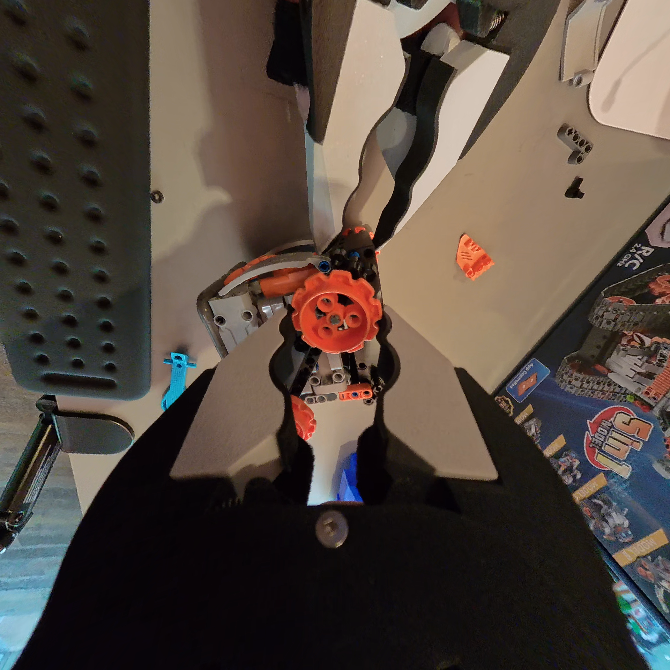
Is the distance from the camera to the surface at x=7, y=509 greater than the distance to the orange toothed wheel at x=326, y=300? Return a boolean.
True
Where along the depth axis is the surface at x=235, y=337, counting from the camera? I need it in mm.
164 mm.
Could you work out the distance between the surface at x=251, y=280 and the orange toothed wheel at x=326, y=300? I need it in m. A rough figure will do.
0.06 m.
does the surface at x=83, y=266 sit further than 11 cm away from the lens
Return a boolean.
True
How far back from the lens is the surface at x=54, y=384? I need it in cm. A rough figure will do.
24 cm.
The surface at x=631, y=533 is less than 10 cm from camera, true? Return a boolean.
False
